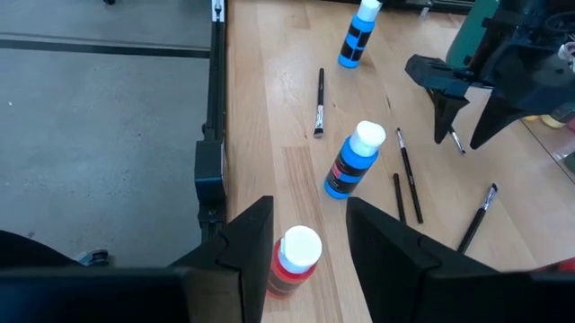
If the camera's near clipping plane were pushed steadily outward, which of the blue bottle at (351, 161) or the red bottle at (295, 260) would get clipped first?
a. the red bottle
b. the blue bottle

a

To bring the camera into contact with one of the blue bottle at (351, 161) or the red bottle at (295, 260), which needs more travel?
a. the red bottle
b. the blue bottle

b

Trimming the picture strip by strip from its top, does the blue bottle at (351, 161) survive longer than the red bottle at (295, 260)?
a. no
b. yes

a

